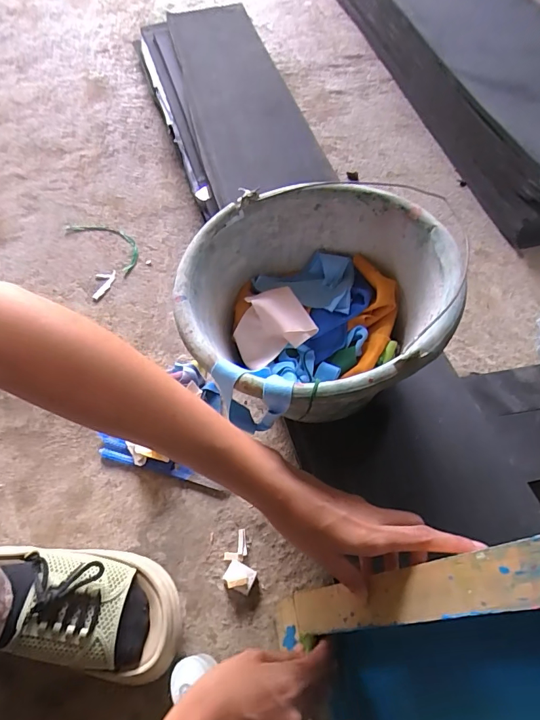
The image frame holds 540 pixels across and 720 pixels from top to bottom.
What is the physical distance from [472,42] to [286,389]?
2.892 feet

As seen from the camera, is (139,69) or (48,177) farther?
(139,69)

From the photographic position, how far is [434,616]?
0.278 metres

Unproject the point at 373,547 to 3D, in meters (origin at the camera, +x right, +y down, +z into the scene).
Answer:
(0.074, 0.135, 0.300)

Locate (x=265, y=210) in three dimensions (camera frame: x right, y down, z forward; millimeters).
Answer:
(-4, -155, 432)

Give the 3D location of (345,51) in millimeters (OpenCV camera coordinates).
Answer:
(198, -805, 1090)

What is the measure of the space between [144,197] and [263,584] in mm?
674

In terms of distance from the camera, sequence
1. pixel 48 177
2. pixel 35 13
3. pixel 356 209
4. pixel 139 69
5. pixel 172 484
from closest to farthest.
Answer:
pixel 356 209 → pixel 172 484 → pixel 48 177 → pixel 139 69 → pixel 35 13

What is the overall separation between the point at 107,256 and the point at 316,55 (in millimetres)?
792

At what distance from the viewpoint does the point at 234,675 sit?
0.311 m

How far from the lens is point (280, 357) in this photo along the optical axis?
0.426 meters

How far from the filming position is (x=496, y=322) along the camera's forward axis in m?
0.618

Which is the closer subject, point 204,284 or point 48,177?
point 204,284

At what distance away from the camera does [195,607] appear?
435 millimetres

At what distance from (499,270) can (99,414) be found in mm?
659

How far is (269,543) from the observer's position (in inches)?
18.48

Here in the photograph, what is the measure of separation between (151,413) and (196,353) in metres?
0.092

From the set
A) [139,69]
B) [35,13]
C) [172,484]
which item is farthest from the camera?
[35,13]

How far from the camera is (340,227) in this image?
18.06 inches

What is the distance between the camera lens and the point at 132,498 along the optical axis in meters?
0.495

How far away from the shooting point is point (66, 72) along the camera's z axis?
1021mm

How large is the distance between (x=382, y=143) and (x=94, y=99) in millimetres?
641

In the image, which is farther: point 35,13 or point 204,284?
point 35,13
